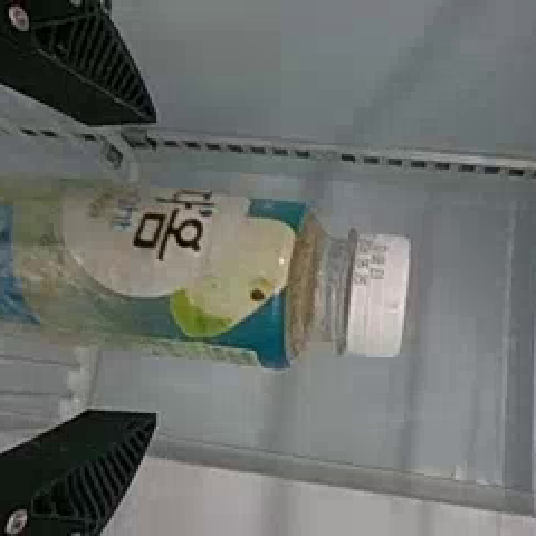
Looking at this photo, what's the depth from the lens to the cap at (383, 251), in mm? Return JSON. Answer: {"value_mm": 145}
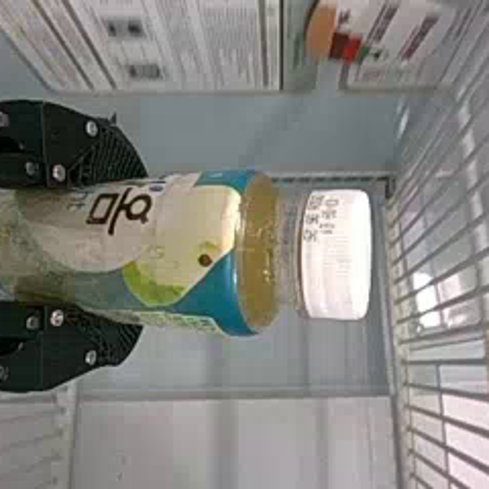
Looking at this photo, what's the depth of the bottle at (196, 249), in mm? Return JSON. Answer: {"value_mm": 134}
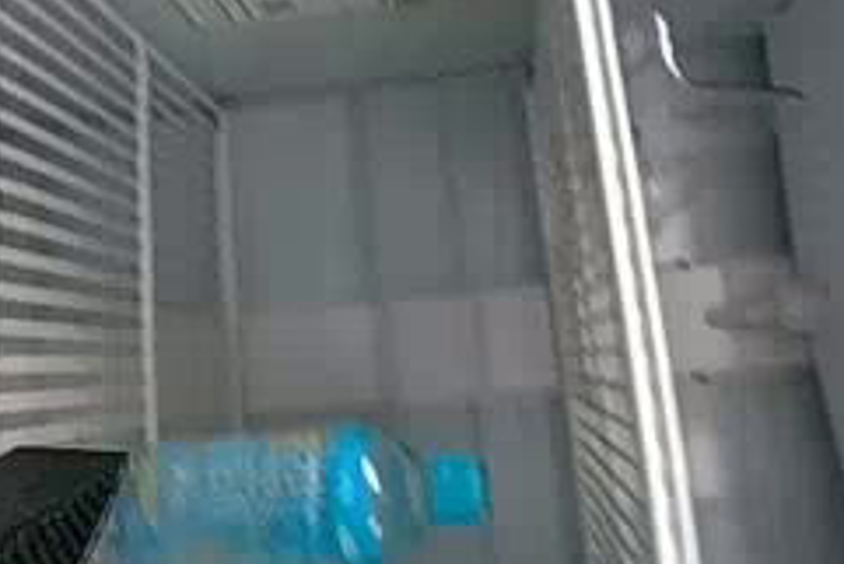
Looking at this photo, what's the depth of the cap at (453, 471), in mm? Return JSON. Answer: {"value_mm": 340}
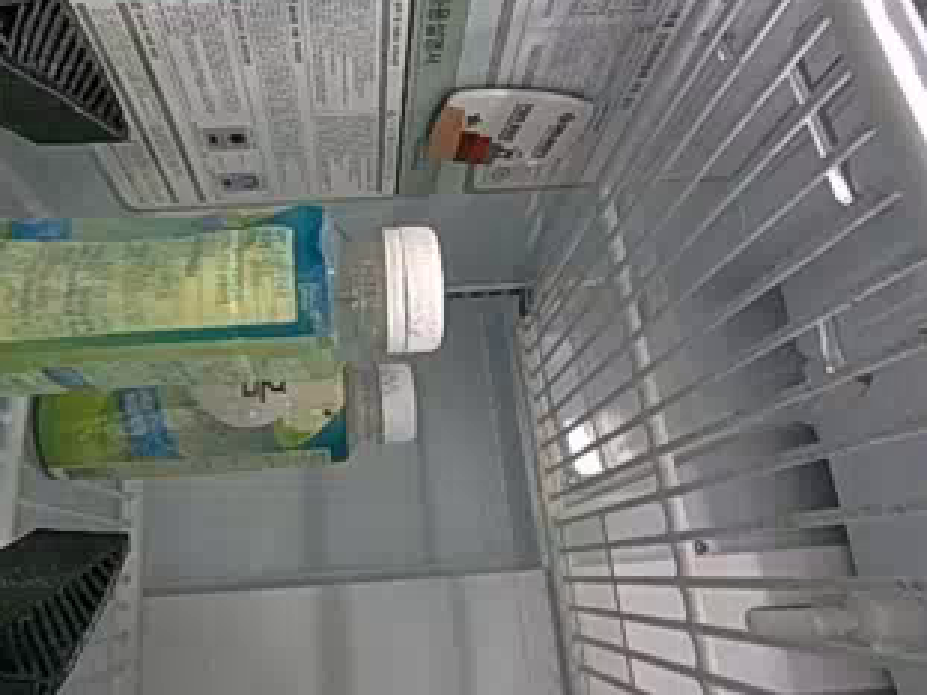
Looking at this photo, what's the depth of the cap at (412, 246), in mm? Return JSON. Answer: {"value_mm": 196}
